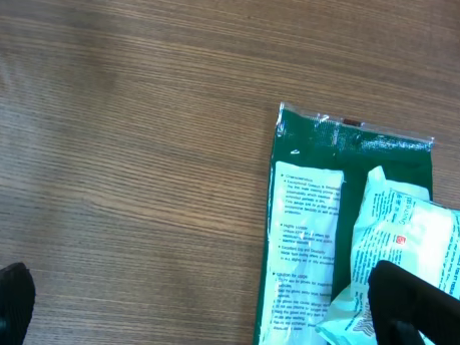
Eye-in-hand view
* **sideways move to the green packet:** 96 mm to the right.
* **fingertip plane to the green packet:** 156 mm.
